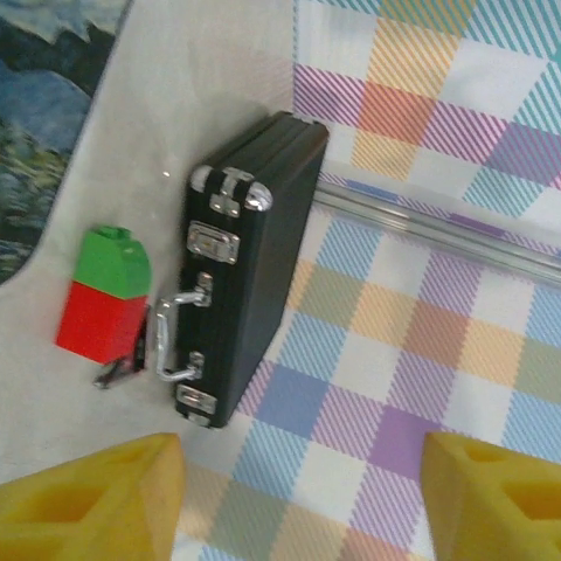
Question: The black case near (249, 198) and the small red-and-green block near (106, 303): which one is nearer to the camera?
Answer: The nearer one is the small red-and-green block.

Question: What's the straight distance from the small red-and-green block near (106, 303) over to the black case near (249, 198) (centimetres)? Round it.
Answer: Estimated: 13 centimetres.

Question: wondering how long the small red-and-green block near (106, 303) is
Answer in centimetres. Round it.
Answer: Looks like 8 centimetres.

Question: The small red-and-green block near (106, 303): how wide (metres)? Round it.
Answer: I'd put it at 0.04 metres.

